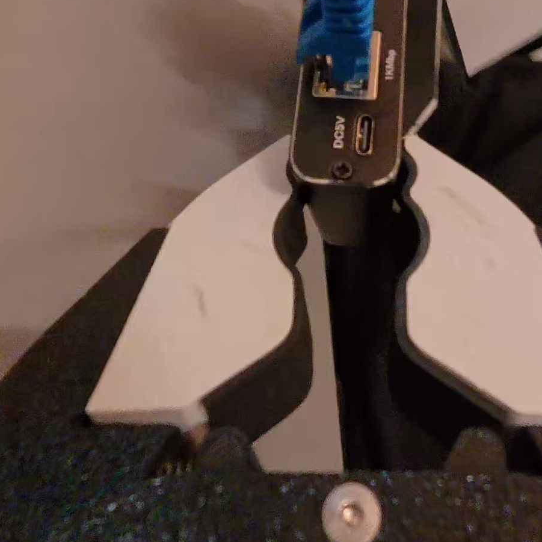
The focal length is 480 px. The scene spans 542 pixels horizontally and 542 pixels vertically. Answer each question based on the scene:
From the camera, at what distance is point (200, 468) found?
0.064 meters

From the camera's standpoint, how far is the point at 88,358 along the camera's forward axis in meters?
0.078

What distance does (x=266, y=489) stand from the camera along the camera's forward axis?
0.057 metres

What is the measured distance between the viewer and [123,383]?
0.074 m

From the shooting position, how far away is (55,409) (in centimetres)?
7.3

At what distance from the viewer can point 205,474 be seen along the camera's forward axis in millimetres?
60

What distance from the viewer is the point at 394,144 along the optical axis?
9.2 cm

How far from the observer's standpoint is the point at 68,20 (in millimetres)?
259

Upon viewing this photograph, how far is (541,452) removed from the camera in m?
0.059
